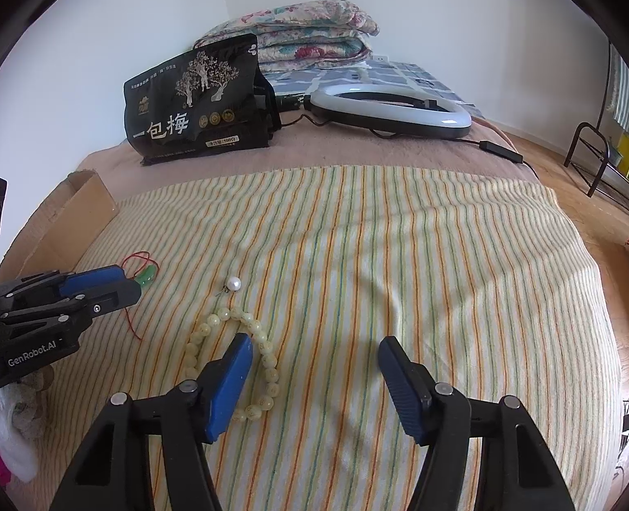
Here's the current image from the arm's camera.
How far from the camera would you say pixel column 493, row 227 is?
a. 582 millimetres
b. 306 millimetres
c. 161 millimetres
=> c
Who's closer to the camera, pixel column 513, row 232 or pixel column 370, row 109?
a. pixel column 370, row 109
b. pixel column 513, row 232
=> b
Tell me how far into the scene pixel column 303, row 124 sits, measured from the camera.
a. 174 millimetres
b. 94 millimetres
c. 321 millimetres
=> c
